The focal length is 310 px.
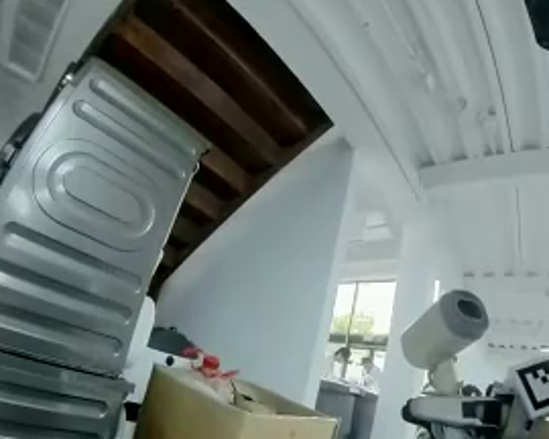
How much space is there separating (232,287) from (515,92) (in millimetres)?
2031

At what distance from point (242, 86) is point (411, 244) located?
5.189 ft

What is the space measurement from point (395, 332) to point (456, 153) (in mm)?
1328

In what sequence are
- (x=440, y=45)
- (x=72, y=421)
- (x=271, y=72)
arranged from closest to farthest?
(x=72, y=421) → (x=440, y=45) → (x=271, y=72)

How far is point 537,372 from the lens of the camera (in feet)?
0.793

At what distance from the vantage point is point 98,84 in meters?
0.877

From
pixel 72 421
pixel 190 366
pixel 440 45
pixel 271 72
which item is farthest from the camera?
pixel 271 72

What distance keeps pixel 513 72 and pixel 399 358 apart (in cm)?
184.1

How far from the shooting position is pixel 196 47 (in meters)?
1.608

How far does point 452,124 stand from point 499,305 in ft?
10.589

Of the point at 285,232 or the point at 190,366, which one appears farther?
the point at 285,232

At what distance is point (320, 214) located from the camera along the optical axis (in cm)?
176.8

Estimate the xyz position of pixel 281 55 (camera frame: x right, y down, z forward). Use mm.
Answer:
(25, -803, 1518)

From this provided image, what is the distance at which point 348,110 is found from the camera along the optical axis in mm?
1678

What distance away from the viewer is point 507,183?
1.764 m

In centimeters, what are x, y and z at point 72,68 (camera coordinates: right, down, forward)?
(-65.0, -53.1, 94.0)

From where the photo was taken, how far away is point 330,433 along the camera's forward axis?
95.7 cm

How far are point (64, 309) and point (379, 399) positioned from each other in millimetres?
1866

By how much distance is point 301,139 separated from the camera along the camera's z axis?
78.56 inches

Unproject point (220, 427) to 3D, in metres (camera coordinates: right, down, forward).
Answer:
(-0.164, 0.567, 0.715)

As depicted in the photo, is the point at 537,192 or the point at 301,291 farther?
the point at 537,192

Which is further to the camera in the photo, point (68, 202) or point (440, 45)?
point (440, 45)

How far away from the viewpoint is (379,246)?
336.2cm
